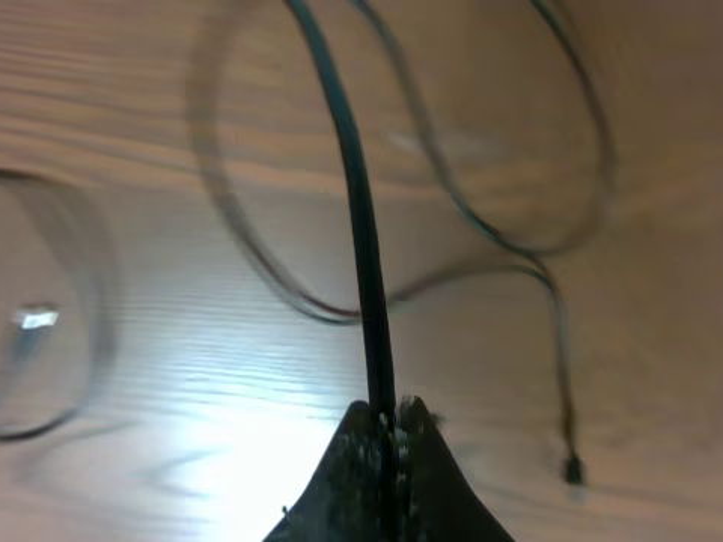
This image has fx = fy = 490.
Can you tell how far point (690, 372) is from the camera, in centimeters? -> Depth: 37.6 centimeters.
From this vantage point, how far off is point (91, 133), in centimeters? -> Its depth is about 34.8 centimeters.
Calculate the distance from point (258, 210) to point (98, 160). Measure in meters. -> roughly 0.118 meters
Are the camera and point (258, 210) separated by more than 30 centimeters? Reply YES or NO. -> YES
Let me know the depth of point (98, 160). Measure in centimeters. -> Roughly 35.1 centimeters.
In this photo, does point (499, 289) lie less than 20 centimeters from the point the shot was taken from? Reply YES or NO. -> NO
